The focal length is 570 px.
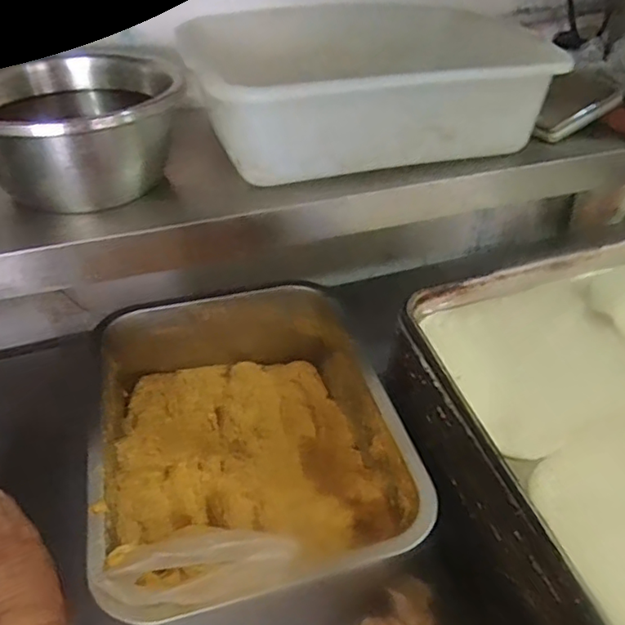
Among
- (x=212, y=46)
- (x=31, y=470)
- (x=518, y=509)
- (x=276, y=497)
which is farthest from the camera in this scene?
(x=31, y=470)

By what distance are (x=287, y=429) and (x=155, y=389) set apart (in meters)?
0.161

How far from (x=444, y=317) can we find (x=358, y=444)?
0.524ft

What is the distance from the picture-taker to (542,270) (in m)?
0.610

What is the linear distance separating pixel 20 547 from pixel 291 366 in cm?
33.8

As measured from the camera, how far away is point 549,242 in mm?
1050

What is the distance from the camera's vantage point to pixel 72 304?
81.6 centimetres

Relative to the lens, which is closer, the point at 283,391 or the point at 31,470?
the point at 283,391

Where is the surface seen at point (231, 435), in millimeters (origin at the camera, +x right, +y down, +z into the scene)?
(-87, 133, 620)

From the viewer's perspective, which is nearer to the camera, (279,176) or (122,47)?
(279,176)

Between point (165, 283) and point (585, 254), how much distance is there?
1.853 ft

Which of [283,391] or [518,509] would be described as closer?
[518,509]

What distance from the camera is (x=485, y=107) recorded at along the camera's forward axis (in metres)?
0.538

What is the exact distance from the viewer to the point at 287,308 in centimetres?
66.6

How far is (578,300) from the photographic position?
1.927 feet

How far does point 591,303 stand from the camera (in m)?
0.580

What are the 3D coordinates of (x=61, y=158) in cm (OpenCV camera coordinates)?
(-20.4, -12.6, 47.9)

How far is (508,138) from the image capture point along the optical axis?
584 mm

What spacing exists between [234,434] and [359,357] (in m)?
0.165

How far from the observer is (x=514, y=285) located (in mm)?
611

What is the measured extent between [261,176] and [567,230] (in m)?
0.731

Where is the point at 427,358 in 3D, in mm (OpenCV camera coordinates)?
(106, 42, 521)

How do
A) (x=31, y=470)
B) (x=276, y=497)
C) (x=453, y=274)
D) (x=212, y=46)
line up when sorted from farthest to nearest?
1. (x=453, y=274)
2. (x=31, y=470)
3. (x=212, y=46)
4. (x=276, y=497)
